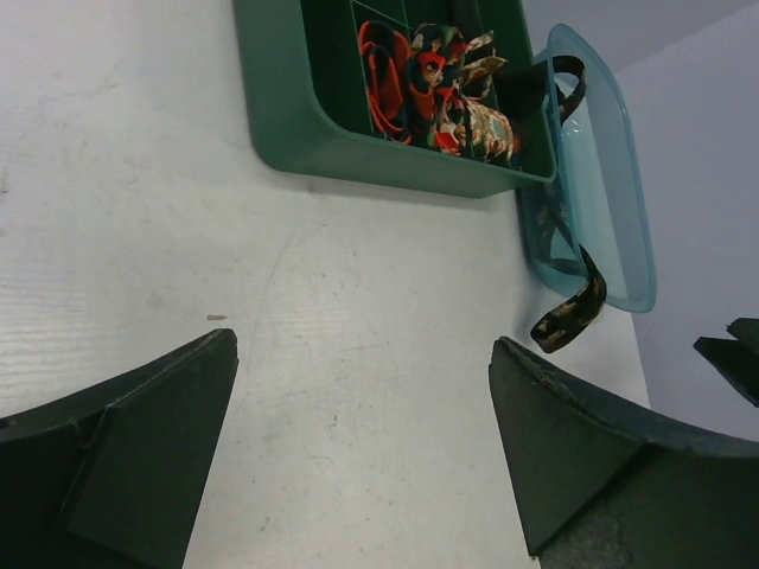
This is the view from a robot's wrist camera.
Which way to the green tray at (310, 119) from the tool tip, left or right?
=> left
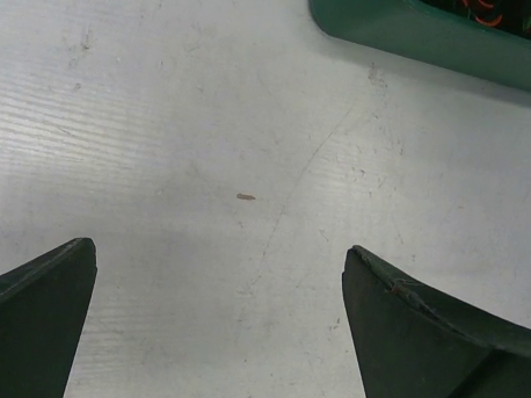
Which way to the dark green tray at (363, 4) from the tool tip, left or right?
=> right
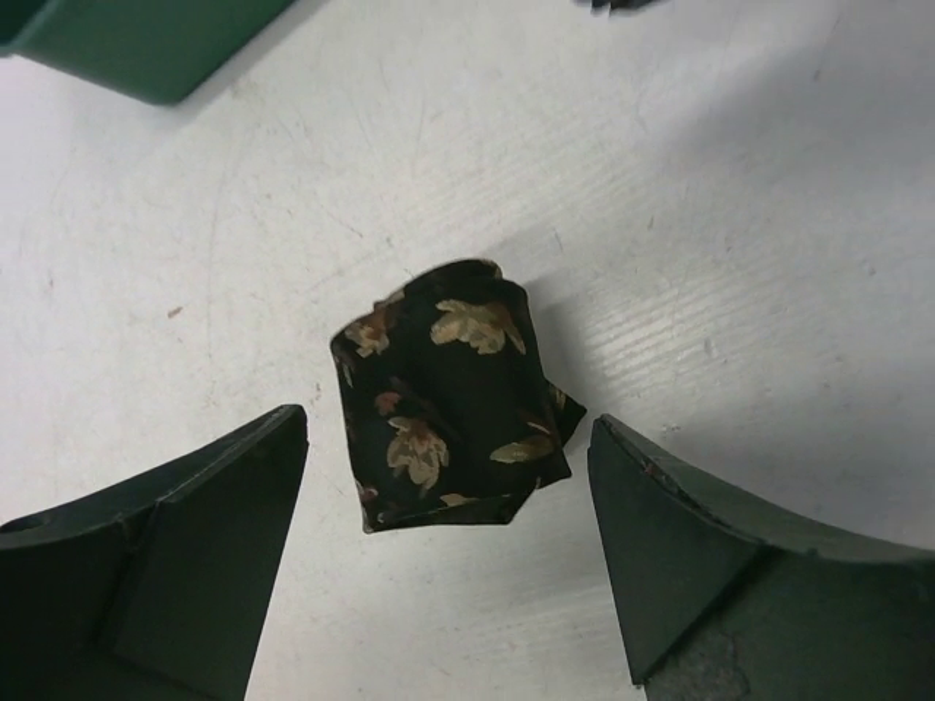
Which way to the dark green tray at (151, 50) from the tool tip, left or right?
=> left
